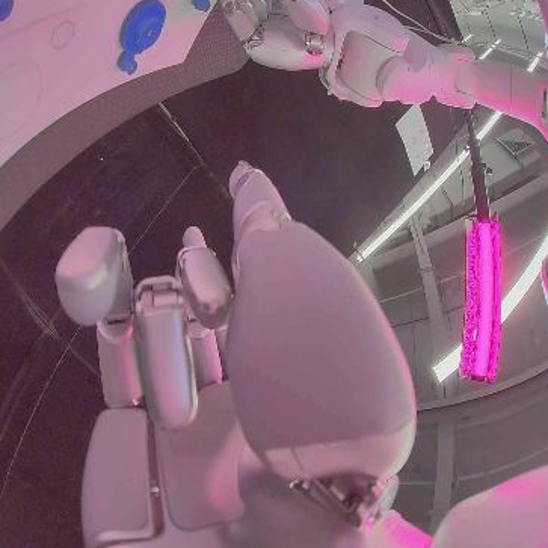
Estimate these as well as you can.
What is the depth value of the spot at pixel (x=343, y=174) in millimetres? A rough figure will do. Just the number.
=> 1085
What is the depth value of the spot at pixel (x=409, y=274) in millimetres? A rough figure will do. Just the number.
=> 2698
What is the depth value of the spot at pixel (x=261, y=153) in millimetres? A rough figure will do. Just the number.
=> 988
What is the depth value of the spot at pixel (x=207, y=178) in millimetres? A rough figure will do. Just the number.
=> 962
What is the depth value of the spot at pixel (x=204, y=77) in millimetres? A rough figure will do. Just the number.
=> 424
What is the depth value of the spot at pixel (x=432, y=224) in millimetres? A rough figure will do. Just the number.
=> 2682
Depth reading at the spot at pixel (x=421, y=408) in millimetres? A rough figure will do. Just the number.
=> 1299
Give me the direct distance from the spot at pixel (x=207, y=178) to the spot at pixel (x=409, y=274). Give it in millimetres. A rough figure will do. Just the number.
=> 2972
